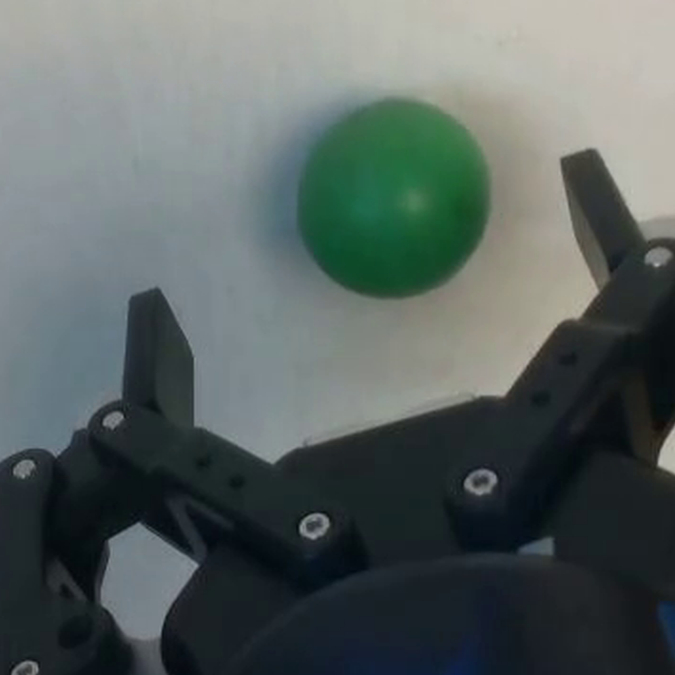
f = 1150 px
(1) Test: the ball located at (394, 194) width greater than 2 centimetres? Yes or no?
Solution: Yes
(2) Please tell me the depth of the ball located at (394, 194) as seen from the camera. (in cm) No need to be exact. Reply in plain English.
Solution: The ball located at (394, 194) appears at a camera distance of 24 centimetres.
